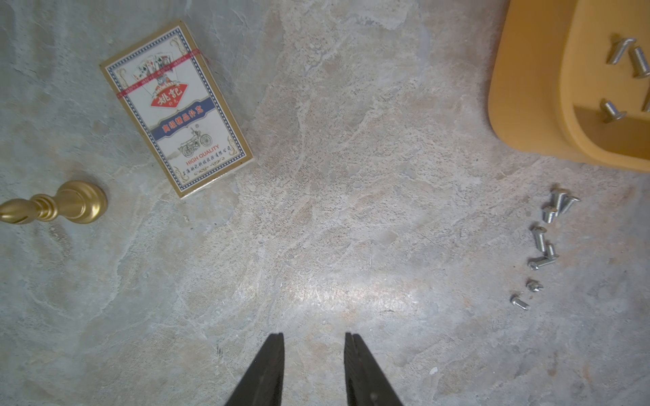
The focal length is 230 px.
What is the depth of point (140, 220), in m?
0.171
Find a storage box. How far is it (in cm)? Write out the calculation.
Pixel: (159, 76)
Opposite edges: (140, 132), (217, 88)
Apparent size = sqrt((217 - 140)^2 + (132 - 88)^2) = 89 px
True size ≈ 5.6 cm
Distance = focal length * true size / apparent size = 230 * 5.6 / 89 = 14.5 cm
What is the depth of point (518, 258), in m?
0.209
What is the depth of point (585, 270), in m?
0.218
